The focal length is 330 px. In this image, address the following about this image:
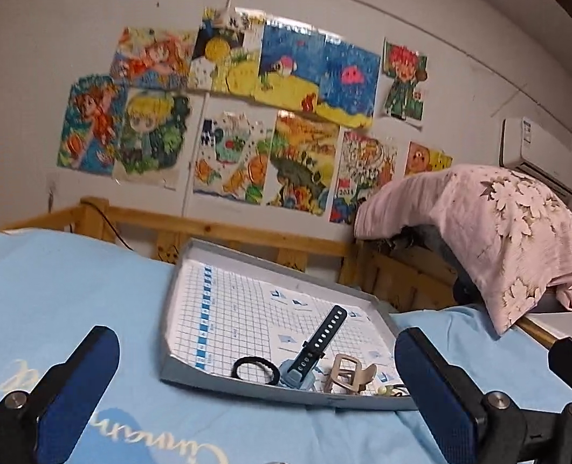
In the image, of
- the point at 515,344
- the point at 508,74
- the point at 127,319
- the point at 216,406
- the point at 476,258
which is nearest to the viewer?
the point at 216,406

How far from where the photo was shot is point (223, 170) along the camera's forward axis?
1192mm

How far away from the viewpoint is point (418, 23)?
1255 mm

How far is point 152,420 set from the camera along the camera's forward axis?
23.6 centimetres

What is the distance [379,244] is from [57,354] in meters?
1.093

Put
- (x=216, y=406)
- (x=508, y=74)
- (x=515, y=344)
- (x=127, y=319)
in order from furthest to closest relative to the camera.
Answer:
(x=508, y=74)
(x=515, y=344)
(x=127, y=319)
(x=216, y=406)

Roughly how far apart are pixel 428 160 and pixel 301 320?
3.890 feet

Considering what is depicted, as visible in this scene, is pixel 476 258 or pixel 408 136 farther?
pixel 408 136

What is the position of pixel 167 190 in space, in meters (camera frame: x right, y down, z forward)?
(-0.432, -0.154, 1.158)

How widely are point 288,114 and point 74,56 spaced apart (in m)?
0.889

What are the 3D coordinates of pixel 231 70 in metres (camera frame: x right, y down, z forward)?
(-0.194, -0.605, 1.129)

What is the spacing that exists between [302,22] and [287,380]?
51.21 inches

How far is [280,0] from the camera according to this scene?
3.650ft

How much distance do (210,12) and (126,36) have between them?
34.0cm

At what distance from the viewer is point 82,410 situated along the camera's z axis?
0.069m

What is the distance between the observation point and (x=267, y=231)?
1.247 m

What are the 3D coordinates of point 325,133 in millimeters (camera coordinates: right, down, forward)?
(159, -382, 1253)

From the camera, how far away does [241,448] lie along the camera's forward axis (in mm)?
249

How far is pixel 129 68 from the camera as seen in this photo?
1.038 metres

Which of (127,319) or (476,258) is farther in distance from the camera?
(476,258)

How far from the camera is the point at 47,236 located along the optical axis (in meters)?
0.381

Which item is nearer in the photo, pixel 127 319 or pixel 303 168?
pixel 127 319

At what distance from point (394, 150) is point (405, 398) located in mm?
1166
